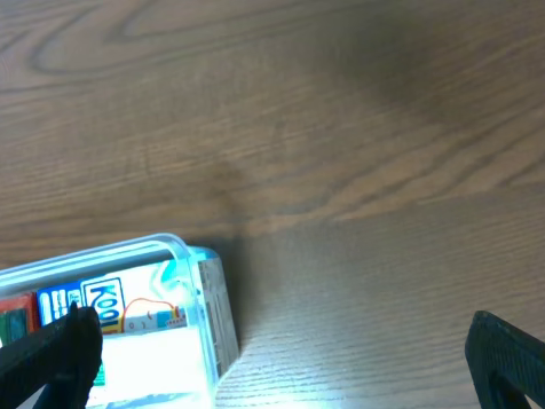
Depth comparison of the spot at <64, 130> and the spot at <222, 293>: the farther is the spot at <64, 130>.
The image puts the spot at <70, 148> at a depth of 40.5 centimetres.
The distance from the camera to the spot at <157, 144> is 38.1 centimetres.
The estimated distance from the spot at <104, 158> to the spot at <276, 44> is 21.3 centimetres.
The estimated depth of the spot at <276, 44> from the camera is 36.4 centimetres.
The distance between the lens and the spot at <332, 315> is 32.4 centimetres.
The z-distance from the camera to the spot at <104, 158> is 39.4 centimetres.
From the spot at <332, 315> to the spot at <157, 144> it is 23.9 centimetres.
